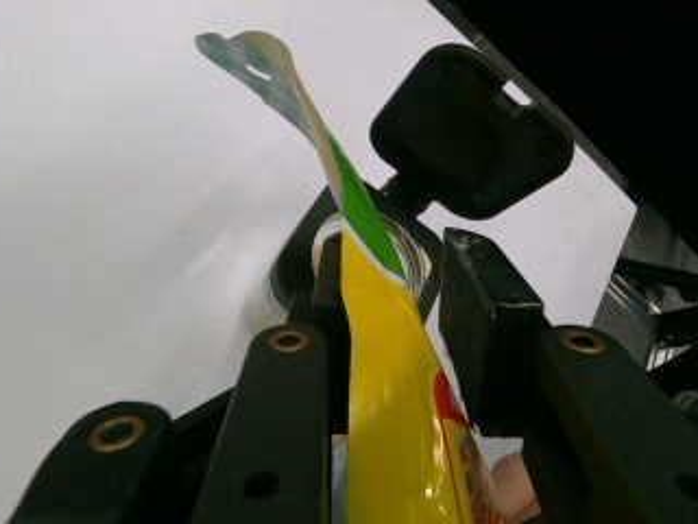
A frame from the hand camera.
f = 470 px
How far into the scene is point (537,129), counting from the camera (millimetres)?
180
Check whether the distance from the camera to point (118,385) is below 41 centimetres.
Yep.
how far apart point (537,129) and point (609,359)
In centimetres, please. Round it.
13
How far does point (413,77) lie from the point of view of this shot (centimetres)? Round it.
19
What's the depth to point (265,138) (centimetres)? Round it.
31
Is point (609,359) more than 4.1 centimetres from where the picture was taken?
Yep.
